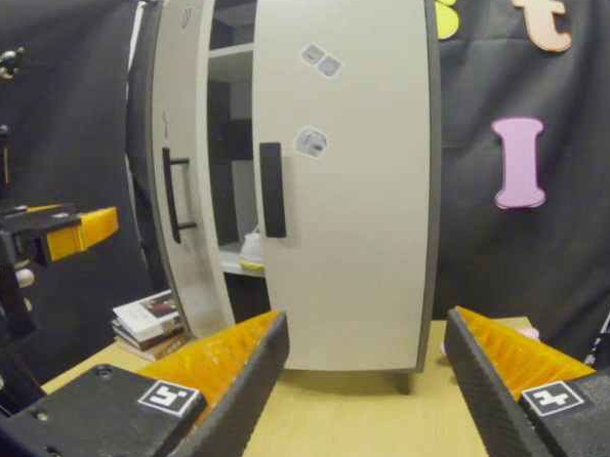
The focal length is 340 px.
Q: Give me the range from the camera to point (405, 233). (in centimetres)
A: 46.6 cm
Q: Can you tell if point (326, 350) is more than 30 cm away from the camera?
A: yes
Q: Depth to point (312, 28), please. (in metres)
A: 0.375 m
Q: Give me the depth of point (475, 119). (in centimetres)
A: 81.5 cm
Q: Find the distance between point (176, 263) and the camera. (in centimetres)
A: 60.7 cm
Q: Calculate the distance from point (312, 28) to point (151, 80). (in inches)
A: 13.8 in
